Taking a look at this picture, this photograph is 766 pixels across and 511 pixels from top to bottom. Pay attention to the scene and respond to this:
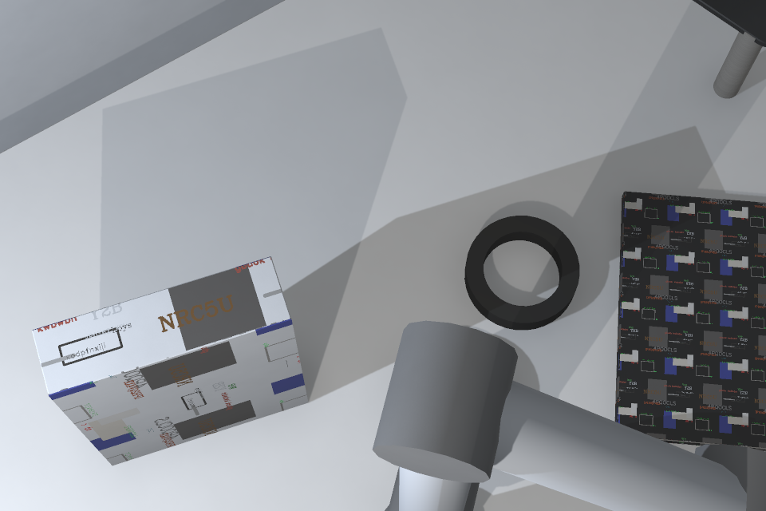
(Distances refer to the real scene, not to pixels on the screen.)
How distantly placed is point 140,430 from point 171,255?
215mm

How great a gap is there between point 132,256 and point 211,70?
0.708ft

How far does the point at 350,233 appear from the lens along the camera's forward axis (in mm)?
1379

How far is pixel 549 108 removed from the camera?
1426 mm

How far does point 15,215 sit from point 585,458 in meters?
0.773

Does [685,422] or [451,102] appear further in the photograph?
[451,102]

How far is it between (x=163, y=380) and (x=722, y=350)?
1.780ft

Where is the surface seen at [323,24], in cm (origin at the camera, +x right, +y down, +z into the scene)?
(-6.2, -24.2, 145.9)

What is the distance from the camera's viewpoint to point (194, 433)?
4.221 feet

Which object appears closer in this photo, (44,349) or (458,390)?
(458,390)

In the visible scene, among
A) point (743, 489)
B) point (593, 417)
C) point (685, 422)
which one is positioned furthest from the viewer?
point (685, 422)

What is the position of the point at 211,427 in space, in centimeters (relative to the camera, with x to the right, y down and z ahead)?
(-15.9, 15.9, 128.8)

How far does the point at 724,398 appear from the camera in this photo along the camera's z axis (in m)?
1.308

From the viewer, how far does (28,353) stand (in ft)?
4.385

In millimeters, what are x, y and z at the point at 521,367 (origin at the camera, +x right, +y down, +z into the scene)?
(132, 107, 1333)

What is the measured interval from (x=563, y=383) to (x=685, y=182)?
0.246 metres

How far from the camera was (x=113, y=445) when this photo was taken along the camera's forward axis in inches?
48.70

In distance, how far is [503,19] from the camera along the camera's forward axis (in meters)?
1.461

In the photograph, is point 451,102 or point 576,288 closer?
point 576,288

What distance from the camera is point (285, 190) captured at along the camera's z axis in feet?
4.575

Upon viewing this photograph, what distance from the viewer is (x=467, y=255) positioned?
4.416 feet

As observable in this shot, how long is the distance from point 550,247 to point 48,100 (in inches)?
22.58

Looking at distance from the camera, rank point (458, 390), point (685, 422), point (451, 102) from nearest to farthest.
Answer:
point (458, 390) < point (685, 422) < point (451, 102)
